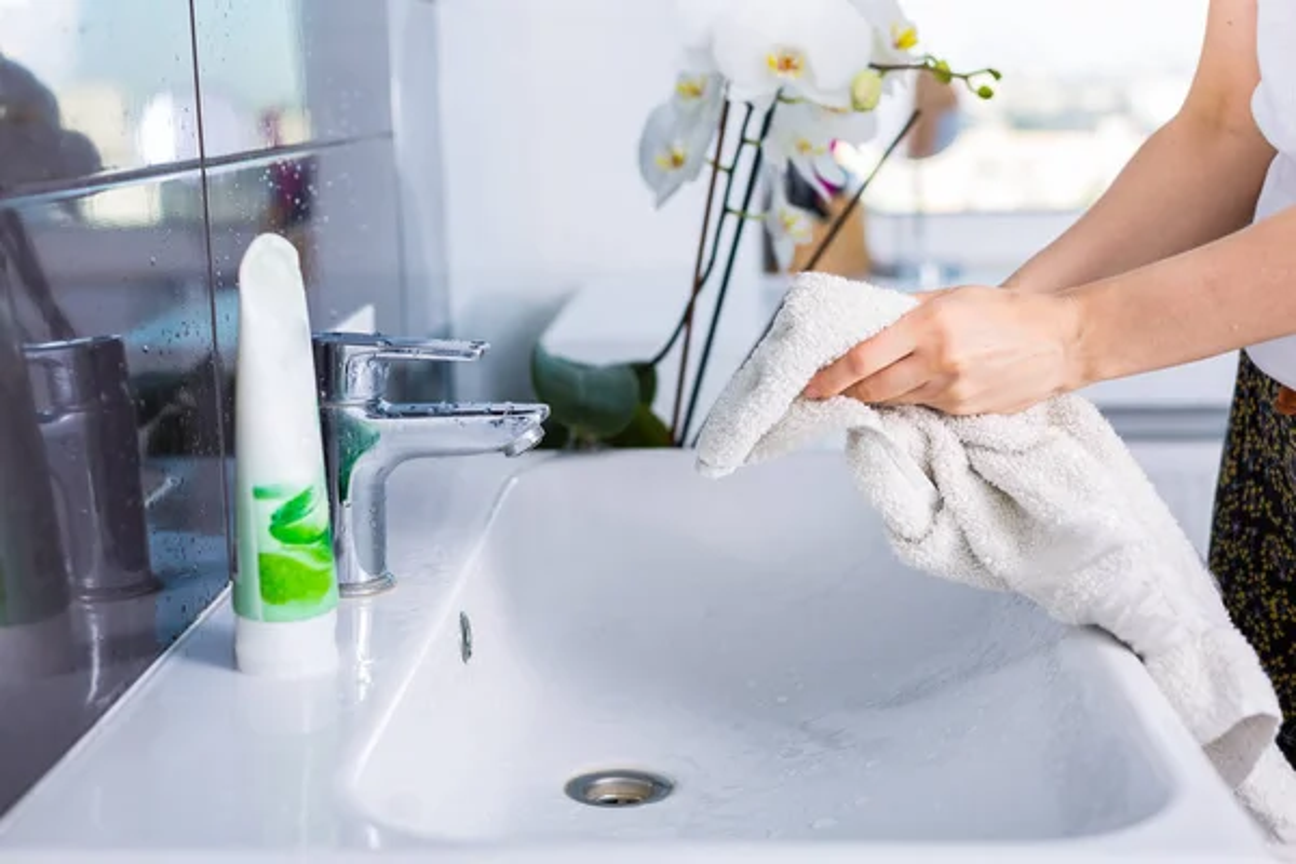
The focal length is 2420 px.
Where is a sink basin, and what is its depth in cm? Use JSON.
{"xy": [759, 685], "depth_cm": 111.1}
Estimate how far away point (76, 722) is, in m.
0.87
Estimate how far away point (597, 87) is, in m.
1.56
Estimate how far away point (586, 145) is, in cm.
156.2
